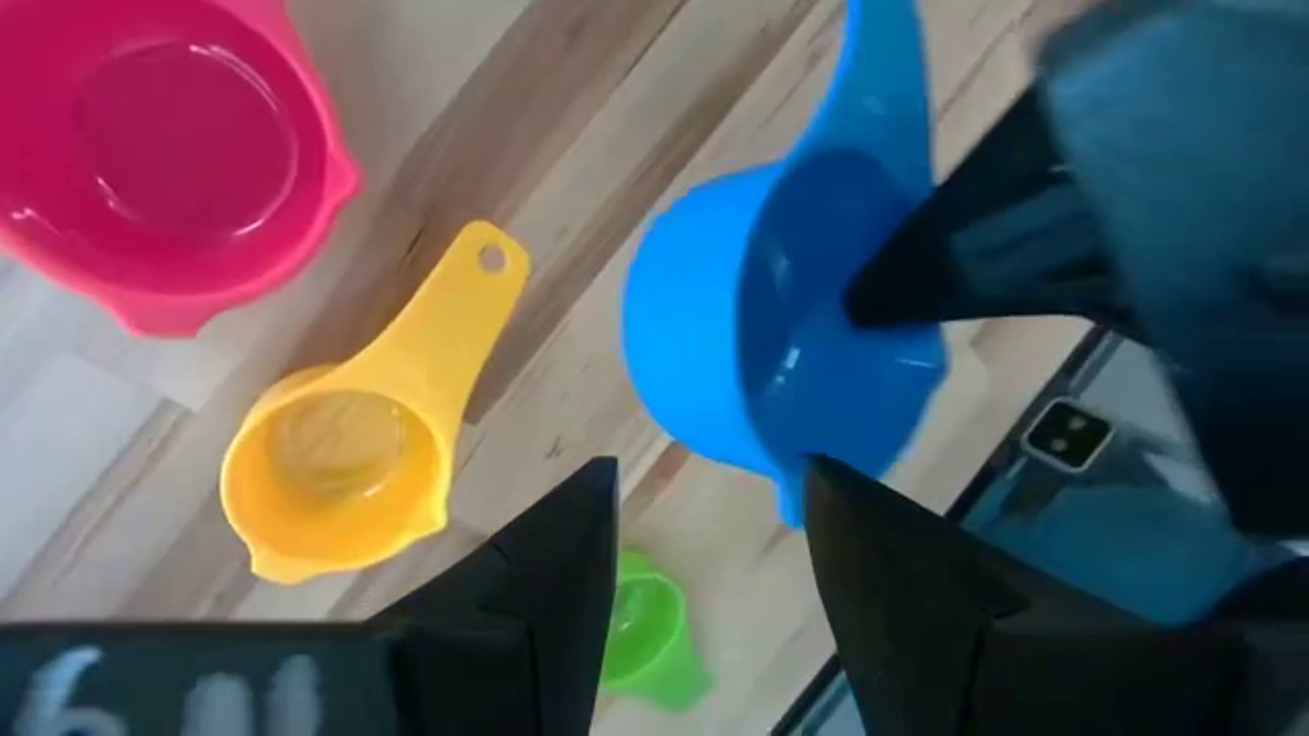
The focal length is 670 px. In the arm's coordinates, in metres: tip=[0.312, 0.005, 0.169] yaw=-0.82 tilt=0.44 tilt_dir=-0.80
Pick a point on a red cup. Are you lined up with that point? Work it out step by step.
Red cup: pixel (178, 174)
Spot straight below the gripper: (508, 301)
Error right in the picture ≈ -0.094 m
Error up in the picture ≈ 0.046 m
Picture right, in the arm's axes = (cos(yaw), sin(yaw)) = (cos(-0.82), sin(-0.82)) = (0.682, -0.731)
Picture up, in the arm's axes = (-sin(yaw), cos(yaw)) = (0.731, 0.682)
Move = error right × picture right + error up × picture up = -0.094 × (0.682, -0.731) + 0.046 × (0.731, 0.682) = (-0.030, 0.100) m
New position = tip + move = (0.312, 0.005) + (-0.030, 0.100) = (0.282, 0.105) m
Distance to move = √((-0.030)² + 0.100²) = 0.104 m
Lined up (within 0.02 m)? 0.104 ≥ 0.02, so no
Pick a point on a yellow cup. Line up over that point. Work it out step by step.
Yellow cup: pixel (338, 463)
Spot straight below the gripper: (508, 301)
Error right in the picture ≈ -0.066 m
Error up in the picture ≈ -0.065 m
Picture right, in the arm's axes = (cos(yaw), sin(yaw)) = (cos(-0.82), sin(-0.82)) = (0.682, -0.731)
Picture up, in the arm's axes = (-sin(yaw), cos(yaw)) = (0.731, 0.682)
Move = error right × picture right + error up × picture up = -0.066 × (0.682, -0.731) + (-0.065) × (0.731, 0.682) = (-0.093, 0.004) m
New position = tip + move = (0.312, 0.005) + (-0.093, 0.004) = (0.219, 0.009) m
Distance to move = √((-0.093)² + 0.004²) = 0.093 m
Already lined up (within 0.02 m)? 0.093 ≥ 0.02, so no
